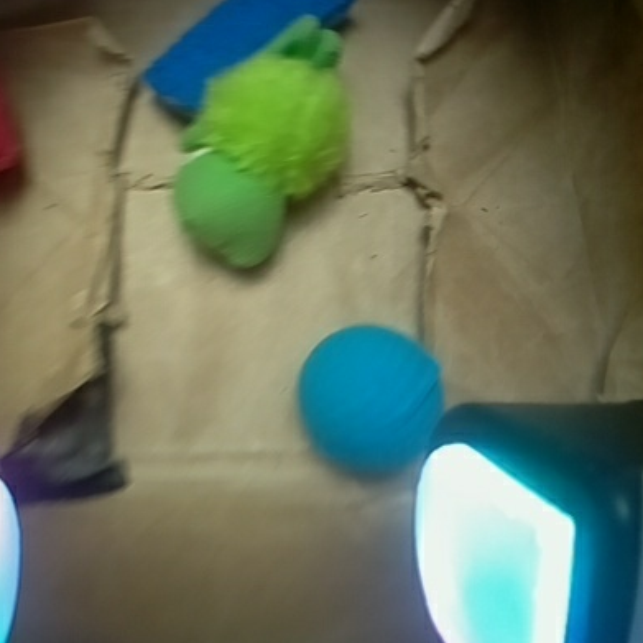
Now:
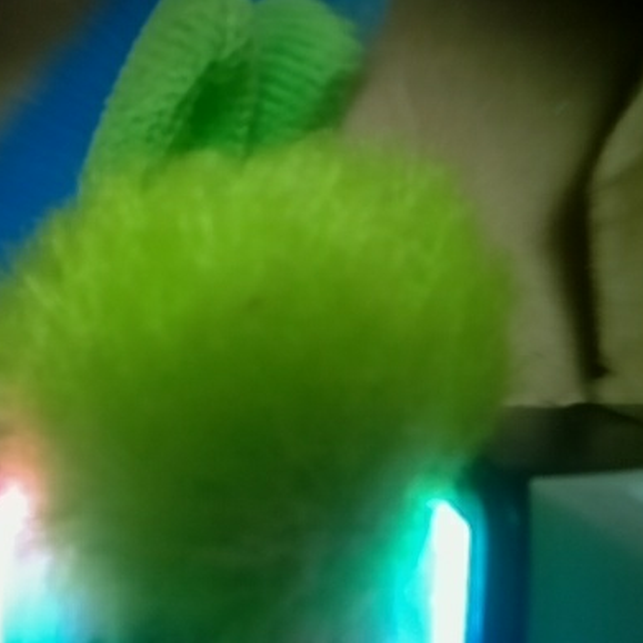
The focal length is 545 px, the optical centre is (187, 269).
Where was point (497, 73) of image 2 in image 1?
[403, 10]
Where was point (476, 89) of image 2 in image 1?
[389, 17]
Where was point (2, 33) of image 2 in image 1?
out of view
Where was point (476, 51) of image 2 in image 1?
out of view
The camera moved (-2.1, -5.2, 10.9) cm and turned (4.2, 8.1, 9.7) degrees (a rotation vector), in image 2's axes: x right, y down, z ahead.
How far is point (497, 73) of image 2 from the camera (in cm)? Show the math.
Same point in image 1: (403, 10)
Lens distortion: too large to triangulate
Depth by eye ≈ 9.2 cm
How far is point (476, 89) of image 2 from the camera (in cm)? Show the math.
Same point in image 1: (389, 17)
Lens distortion: too large to triangulate
Depth by eye ≈ 9.2 cm
